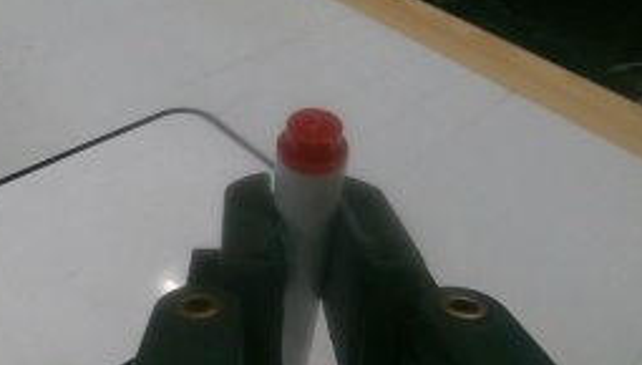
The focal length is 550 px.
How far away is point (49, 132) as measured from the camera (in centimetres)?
25.0

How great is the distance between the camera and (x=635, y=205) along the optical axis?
0.288 metres

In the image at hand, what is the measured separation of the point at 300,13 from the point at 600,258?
0.238 metres

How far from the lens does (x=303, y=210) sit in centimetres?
9.1

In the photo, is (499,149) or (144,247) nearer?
(144,247)

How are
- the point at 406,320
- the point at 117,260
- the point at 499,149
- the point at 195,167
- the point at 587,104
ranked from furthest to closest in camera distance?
the point at 587,104
the point at 499,149
the point at 195,167
the point at 117,260
the point at 406,320

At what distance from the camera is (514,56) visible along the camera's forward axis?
1.396 ft

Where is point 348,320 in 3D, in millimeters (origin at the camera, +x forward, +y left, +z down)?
(84, -4, 21)

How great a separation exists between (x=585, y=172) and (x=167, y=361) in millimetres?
286

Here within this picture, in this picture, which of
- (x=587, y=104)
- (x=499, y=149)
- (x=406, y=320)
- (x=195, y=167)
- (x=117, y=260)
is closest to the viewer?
(x=406, y=320)

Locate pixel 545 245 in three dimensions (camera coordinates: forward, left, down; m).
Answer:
(0.255, -0.098, 0.028)

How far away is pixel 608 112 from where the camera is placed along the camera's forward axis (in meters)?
0.387

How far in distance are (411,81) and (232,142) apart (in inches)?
5.01

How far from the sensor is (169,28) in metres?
0.339

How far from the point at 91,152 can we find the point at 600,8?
1659mm

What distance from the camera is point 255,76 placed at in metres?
0.315

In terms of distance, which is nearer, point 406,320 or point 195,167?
point 406,320

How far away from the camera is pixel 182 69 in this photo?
309 mm

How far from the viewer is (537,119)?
1.086 ft

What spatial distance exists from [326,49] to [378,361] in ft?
0.956

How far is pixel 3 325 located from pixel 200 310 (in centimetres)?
13.9

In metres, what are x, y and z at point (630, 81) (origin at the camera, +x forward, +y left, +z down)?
(1.571, -0.813, -0.265)

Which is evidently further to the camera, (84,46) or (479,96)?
(479,96)
